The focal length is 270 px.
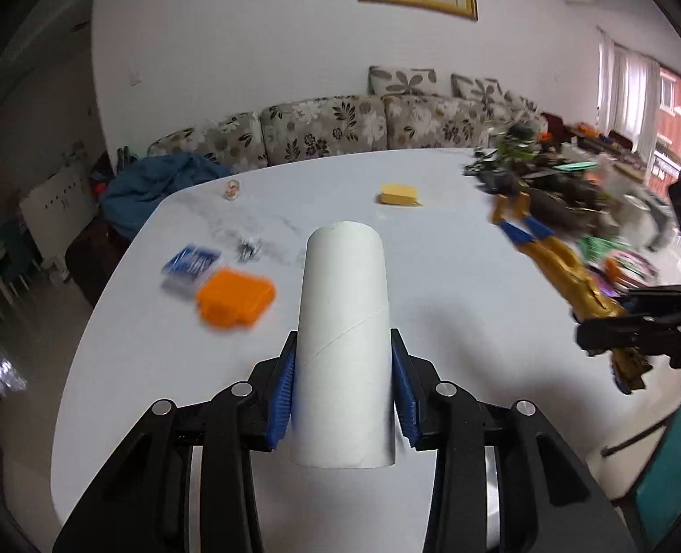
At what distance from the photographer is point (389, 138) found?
148.1 cm

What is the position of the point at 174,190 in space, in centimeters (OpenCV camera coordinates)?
(-71.8, -37.0, 98.9)

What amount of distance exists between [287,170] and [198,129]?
3.860ft

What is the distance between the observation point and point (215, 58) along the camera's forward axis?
1.118 meters

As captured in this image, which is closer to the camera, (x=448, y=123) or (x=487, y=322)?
(x=487, y=322)

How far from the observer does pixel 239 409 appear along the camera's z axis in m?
0.069

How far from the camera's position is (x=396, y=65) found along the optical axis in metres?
1.354

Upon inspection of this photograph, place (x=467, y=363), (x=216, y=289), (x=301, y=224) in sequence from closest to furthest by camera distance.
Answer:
(x=467, y=363), (x=216, y=289), (x=301, y=224)

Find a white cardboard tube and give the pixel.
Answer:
(343, 340)

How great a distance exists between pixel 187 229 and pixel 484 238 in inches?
17.43

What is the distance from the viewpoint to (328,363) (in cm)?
9.5

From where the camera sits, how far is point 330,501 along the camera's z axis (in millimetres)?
127

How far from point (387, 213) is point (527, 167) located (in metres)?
0.239

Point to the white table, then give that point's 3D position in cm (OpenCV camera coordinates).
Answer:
(135,362), at (-20.1, 8.5, 20.4)

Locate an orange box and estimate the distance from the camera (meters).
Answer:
[236,299], 0.239 meters

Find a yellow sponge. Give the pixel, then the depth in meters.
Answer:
(399,194), 0.384 meters

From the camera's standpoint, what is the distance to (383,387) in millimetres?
95

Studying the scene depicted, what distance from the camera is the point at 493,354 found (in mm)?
191

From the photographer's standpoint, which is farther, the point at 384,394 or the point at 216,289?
the point at 216,289

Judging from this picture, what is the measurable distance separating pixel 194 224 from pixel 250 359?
30.3cm

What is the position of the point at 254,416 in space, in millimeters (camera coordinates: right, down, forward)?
(-25, 41, 70)
